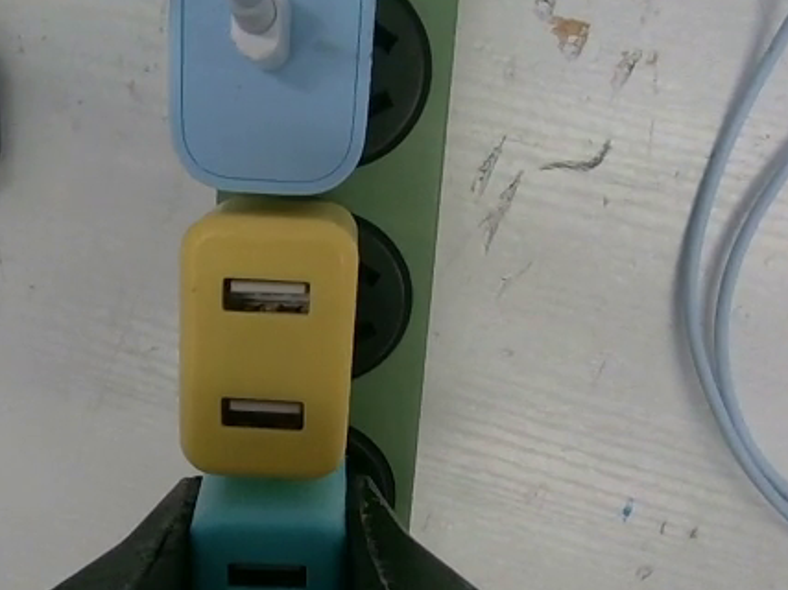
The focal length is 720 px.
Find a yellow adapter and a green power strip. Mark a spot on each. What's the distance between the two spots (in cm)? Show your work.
Yellow adapter: pixel (272, 266), depth ≈ 9.9 cm
Green power strip: pixel (394, 192), depth ≈ 14.1 cm
Gap across the image ≈ 2.9 cm
Depth gap = 14.1 − 9.9 = 4.2 cm
Total distance = √(gap across the image² + depth gap²) = √(2.9² + 4.2²) = 5.1 cm
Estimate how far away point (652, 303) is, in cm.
17.1
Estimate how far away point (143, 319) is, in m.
0.184
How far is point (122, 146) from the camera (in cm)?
17.2
